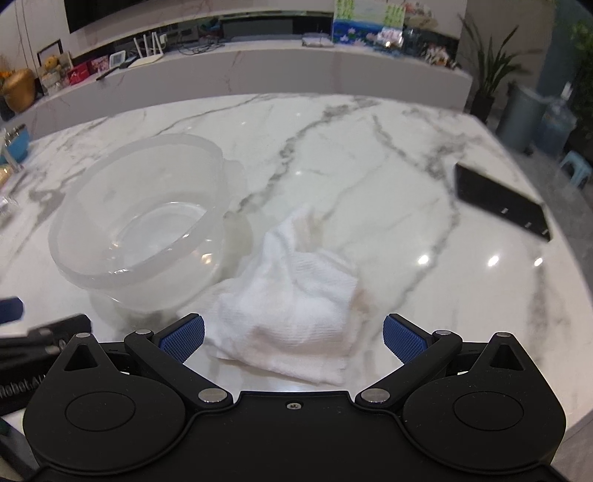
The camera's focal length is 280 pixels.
Looking through the camera, the surface at x=195, y=109 is about 1.5 ft away.
The camera's distance to the surface at x=321, y=335 comes out to 0.6 ft.
The estimated depth of the surface at x=474, y=68 from the camera is 4.0 ft.
